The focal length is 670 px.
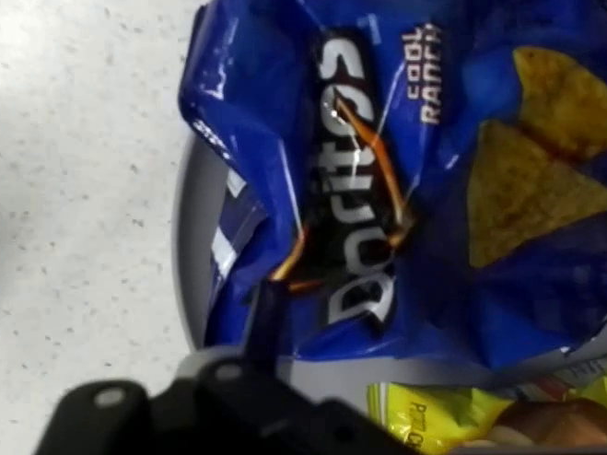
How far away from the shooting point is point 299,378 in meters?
0.255

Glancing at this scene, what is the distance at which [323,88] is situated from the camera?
16.8cm

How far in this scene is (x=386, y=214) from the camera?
16.8 centimetres

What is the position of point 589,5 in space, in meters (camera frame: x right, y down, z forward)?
(0.071, -0.055, 0.162)

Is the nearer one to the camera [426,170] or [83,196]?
[426,170]

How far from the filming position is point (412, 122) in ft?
0.525

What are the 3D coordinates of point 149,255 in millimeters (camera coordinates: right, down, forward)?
(-55, 10, 247)

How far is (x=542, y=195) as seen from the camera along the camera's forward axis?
6.76 inches

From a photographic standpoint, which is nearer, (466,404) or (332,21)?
(332,21)

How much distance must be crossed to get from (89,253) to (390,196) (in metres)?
0.131

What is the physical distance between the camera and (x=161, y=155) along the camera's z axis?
229 mm

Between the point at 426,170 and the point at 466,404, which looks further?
the point at 466,404

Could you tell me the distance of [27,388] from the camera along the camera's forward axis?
283 mm

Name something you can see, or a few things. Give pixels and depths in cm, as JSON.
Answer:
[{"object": "blue bag", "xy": [437, 169], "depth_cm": 16.2}]

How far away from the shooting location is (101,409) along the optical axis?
0.105 meters

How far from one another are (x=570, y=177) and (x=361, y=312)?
6.5 centimetres

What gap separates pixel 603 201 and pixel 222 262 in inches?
4.17

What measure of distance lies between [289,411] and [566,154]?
105mm
